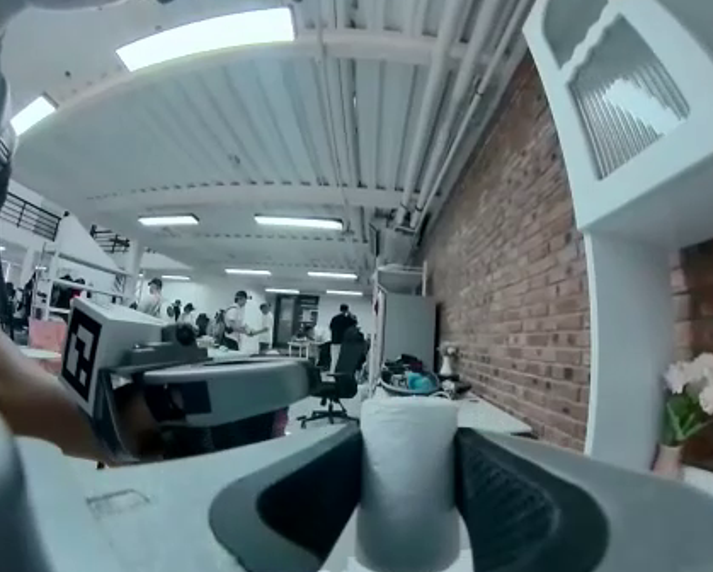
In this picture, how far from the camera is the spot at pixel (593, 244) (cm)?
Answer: 30.7 centimeters
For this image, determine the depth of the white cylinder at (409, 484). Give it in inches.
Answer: 3.1 inches
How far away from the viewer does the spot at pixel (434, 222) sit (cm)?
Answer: 311.9 centimeters
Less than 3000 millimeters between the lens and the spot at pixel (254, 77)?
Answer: Yes
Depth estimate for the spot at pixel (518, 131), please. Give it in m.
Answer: 1.062 meters
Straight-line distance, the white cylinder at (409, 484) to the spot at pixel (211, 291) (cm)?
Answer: 554.8 centimeters
